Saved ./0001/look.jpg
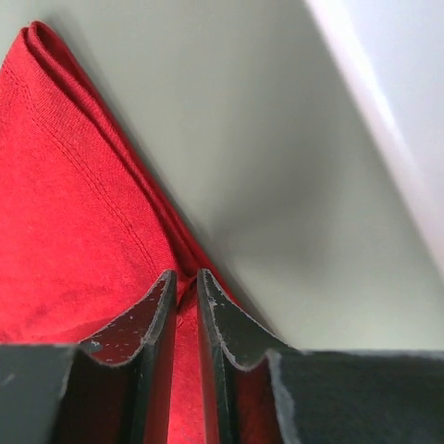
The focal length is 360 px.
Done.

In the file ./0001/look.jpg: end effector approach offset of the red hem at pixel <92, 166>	4.5 cm
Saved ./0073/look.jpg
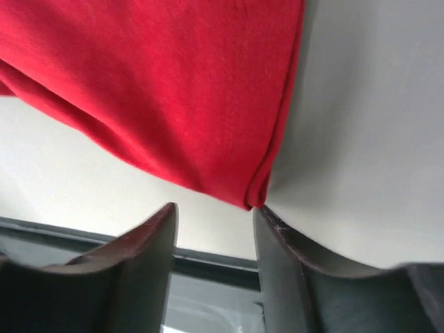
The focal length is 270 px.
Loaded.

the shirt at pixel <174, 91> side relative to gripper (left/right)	left
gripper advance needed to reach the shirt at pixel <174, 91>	2.4 cm
